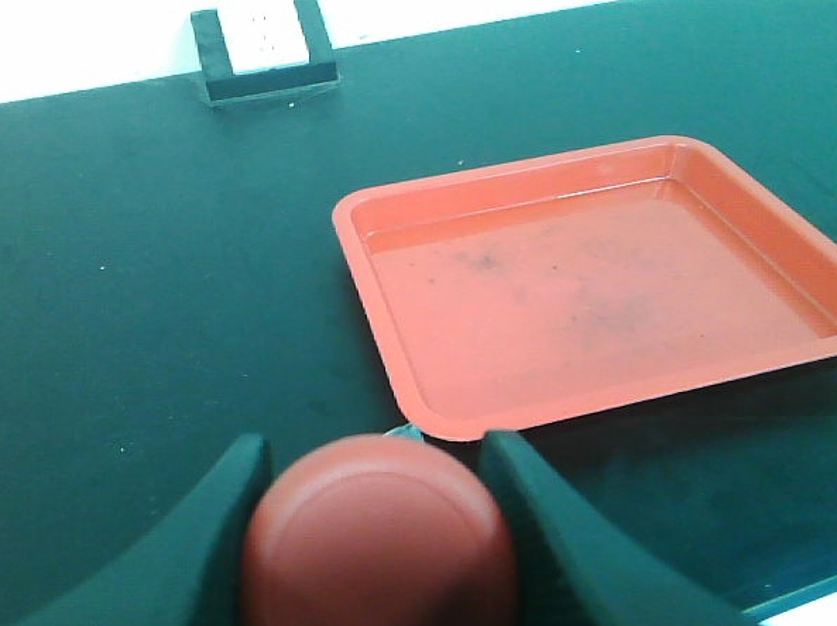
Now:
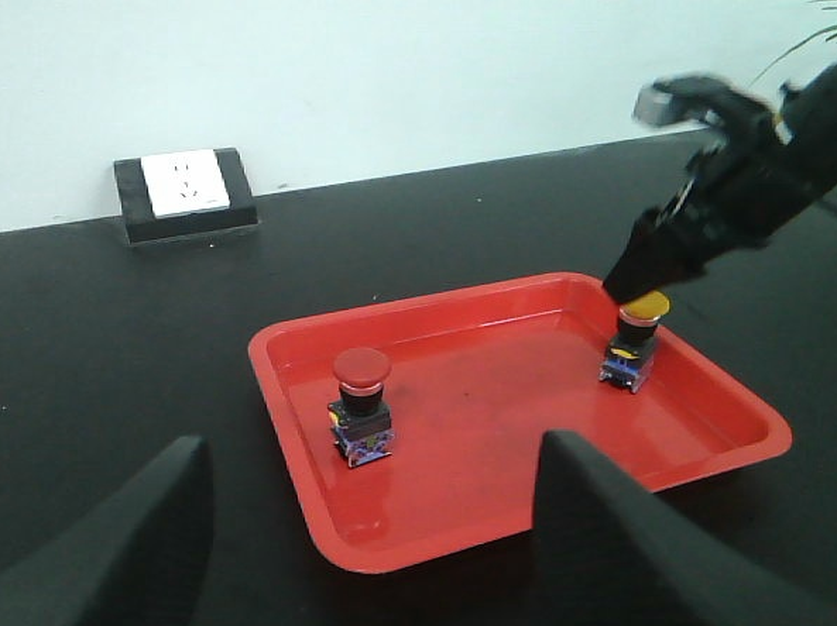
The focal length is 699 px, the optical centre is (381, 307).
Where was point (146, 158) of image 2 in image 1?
[222, 9]
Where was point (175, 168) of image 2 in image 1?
[253, 19]
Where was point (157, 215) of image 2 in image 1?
[236, 71]
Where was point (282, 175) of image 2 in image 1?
[363, 25]
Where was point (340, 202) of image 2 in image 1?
[425, 55]
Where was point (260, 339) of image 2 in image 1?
[344, 206]
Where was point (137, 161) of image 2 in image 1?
[214, 12]
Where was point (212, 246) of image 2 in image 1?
[292, 104]
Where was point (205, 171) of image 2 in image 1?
[283, 22]
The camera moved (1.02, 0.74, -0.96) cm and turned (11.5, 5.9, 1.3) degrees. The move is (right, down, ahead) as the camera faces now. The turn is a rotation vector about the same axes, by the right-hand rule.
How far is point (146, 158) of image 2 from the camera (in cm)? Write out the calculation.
In image 1: (222, 9)
Lens distortion: small
Corrected for the turn = (222, 9) rotated by (-11.5, -5.9, -1.3) degrees = (151, 162)
Shift in x = 151 - 146 = 5 px, too small to triangulate
Estimated depth ~ 83.4 cm
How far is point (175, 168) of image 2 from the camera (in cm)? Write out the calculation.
In image 1: (253, 19)
Lens distortion: small
Corrected for the turn = (253, 19) rotated by (-11.5, -5.9, -1.3) degrees = (182, 171)
Shift in x = 182 - 175 = 7 px, too small to triangulate
Estimated depth ~ 83.3 cm
